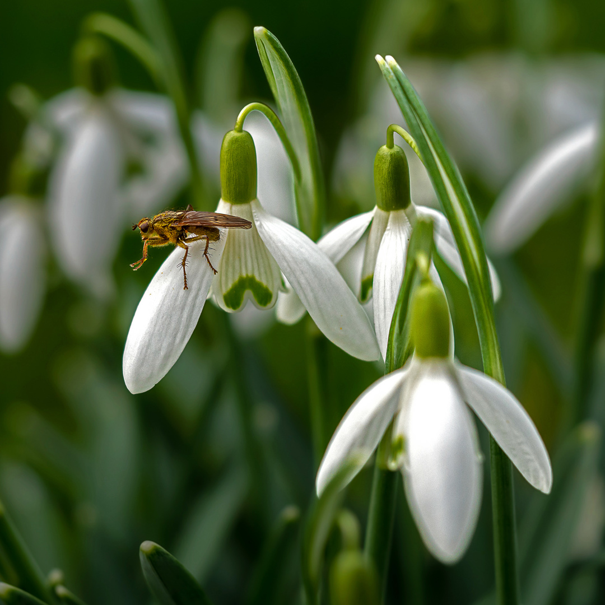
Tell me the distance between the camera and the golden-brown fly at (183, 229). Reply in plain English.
From the viewpoint of this photo, the golden-brown fly at (183, 229) is 9.9 cm away.
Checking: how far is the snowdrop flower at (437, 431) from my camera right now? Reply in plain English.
Relative to the camera, the snowdrop flower at (437, 431) sits at a depth of 8.2 cm.
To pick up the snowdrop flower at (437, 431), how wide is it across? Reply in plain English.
The snowdrop flower at (437, 431) measures 2.1 cm across.
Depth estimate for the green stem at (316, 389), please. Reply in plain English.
The camera's distance to the green stem at (316, 389) comes out to 11.0 cm.
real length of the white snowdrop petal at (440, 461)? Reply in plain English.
The overall length of the white snowdrop petal at (440, 461) works out to 1.6 cm.
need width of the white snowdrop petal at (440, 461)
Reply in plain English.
The white snowdrop petal at (440, 461) measures 0.6 cm across.
